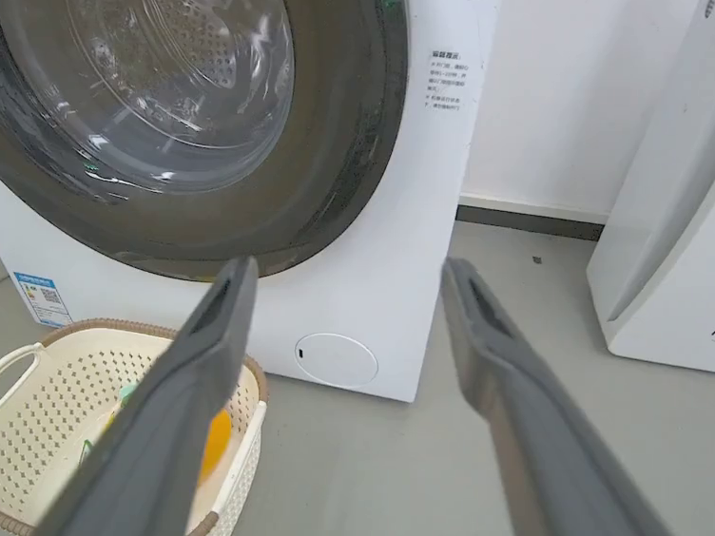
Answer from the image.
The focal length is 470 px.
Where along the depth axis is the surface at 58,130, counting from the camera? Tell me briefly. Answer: Approximately 48.2 centimetres.
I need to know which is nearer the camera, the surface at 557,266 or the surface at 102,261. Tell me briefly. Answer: That would be the surface at 102,261.
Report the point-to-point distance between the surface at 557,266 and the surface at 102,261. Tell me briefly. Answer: It's about 81.3 centimetres.
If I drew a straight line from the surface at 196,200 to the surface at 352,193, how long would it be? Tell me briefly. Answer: ~17.9 centimetres
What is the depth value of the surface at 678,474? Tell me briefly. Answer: It's about 62.8 centimetres away.
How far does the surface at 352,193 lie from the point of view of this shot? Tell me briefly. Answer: Around 40.5 centimetres.
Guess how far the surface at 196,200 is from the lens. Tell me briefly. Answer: 47.8 centimetres, roughly.
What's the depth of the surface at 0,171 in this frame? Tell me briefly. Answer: It's roughly 48.7 centimetres from the lens.
